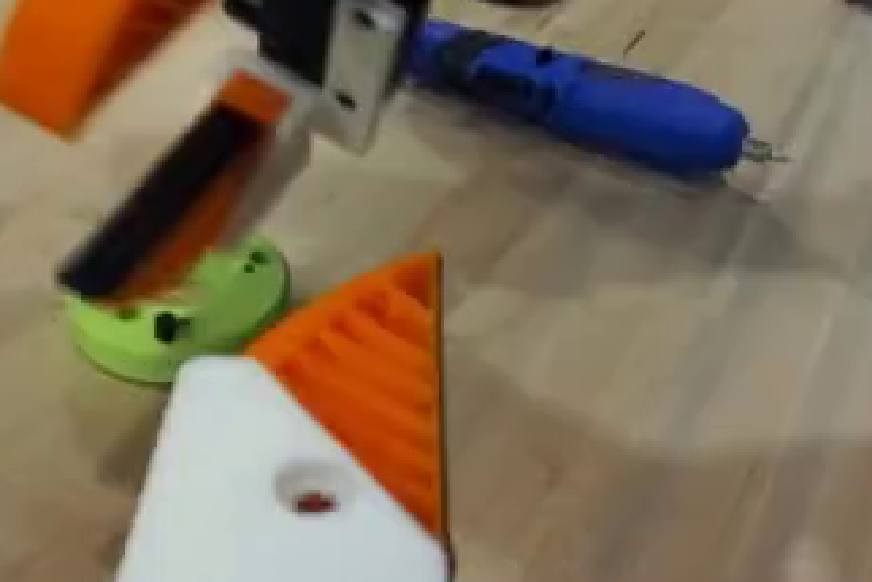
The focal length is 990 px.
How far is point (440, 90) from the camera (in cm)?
58.6
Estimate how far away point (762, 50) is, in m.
0.679
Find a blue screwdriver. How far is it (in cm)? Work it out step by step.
Location: (616, 109)
Edge pixels: (584, 143), (606, 65)
Size in pixels = sqrt((606 - 584)^2 + (143 - 65)^2) = 81 px
Physical size: about 4.4 cm
Distance = focal length * physical size / size in pixels = 990 * 4.4 / 81 = 53.8 cm
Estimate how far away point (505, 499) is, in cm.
35.5
